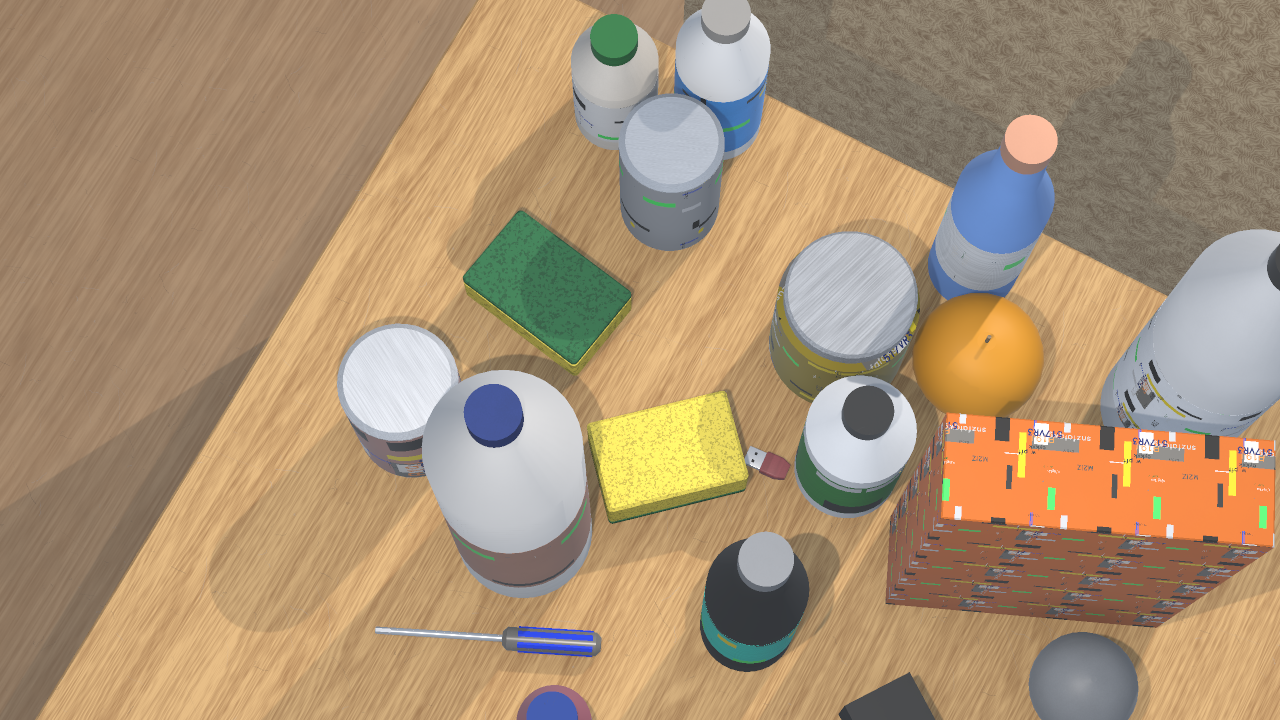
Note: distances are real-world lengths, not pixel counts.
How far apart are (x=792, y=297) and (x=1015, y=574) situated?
21.6 centimetres

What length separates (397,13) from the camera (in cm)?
248.3

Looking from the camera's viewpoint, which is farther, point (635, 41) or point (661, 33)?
point (661, 33)

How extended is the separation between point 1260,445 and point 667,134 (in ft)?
1.37

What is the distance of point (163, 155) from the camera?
2.44 meters

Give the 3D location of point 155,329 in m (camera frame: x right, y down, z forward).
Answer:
(-0.522, -0.033, 2.384)

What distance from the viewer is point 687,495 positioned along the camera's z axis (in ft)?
4.60

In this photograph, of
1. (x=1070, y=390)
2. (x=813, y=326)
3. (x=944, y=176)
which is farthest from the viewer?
(x=944, y=176)

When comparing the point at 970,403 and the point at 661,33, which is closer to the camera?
the point at 970,403

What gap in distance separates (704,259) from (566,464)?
324 millimetres

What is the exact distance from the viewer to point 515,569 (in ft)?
4.32

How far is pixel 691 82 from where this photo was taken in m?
1.39

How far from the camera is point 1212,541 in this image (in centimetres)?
114.8

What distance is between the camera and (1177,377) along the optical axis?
1.28m

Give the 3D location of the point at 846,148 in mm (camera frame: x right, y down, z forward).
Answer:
(140, -144, 1500)

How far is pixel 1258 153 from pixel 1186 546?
2.807 ft

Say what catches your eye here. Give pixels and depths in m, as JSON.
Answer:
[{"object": "bottle", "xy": [611, 77], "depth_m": 1.403}, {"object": "sponge", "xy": [547, 292], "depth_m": 1.437}]

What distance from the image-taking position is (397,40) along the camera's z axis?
2474 millimetres
